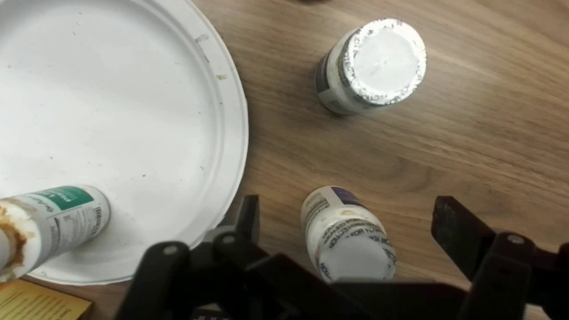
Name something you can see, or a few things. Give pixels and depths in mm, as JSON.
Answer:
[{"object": "green-label bottle", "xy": [67, 218], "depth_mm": 191}, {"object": "white pill bottle", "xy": [331, 218], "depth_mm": 181}, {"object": "white plate", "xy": [134, 111], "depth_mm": 231}]

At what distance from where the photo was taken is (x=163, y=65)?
0.745 ft

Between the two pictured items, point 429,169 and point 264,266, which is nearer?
point 264,266

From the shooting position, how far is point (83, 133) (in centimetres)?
23.3

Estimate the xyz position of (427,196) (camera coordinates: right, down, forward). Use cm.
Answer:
(10.9, 2.7, 25.0)

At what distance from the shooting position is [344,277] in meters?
0.165

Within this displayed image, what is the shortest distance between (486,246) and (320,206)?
0.324ft

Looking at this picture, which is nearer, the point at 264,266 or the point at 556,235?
the point at 264,266

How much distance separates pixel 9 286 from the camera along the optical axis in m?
0.234

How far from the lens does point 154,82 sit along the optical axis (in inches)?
9.00

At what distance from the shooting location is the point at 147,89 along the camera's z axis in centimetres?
22.9

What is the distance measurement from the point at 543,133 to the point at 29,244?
13.38 inches

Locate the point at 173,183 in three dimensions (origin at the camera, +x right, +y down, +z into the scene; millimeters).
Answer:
(-83, 16, 240)

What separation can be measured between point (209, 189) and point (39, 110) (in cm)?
13.1

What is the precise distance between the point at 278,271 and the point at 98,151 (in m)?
0.200

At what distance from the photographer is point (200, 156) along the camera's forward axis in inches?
9.30

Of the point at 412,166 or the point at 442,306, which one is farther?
the point at 412,166

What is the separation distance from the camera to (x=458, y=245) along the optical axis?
137 mm
